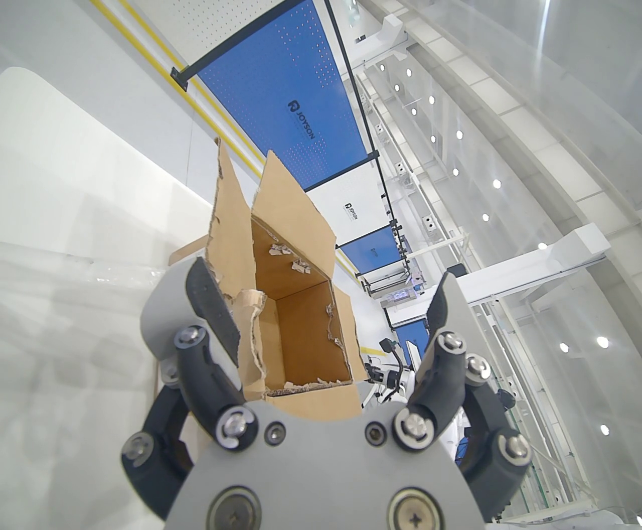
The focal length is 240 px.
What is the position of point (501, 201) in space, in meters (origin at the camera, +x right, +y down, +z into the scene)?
(5.575, -2.035, 7.467)

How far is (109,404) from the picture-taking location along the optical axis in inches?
9.53

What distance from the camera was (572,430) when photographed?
6107mm

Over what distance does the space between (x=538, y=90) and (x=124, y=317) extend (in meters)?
9.729

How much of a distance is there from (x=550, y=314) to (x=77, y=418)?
987.7 centimetres

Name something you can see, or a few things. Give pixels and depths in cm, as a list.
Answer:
- box [296,220]: 45.2 cm

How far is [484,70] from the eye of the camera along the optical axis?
711.2 cm

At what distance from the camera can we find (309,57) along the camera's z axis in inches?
67.42

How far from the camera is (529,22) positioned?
5249 millimetres

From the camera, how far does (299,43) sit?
162.8 cm

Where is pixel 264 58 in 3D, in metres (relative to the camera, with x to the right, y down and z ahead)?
(-0.464, -1.510, 1.677)

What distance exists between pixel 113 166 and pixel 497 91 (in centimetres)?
1001.7

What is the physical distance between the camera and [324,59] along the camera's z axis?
1739 mm

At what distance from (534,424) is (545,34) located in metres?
10.668

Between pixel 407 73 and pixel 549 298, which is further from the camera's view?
pixel 407 73

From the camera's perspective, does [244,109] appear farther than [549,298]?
No

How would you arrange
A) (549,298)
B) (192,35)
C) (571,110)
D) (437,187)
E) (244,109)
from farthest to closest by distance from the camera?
1. (437,187)
2. (549,298)
3. (571,110)
4. (244,109)
5. (192,35)

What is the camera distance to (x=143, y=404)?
27.3 centimetres
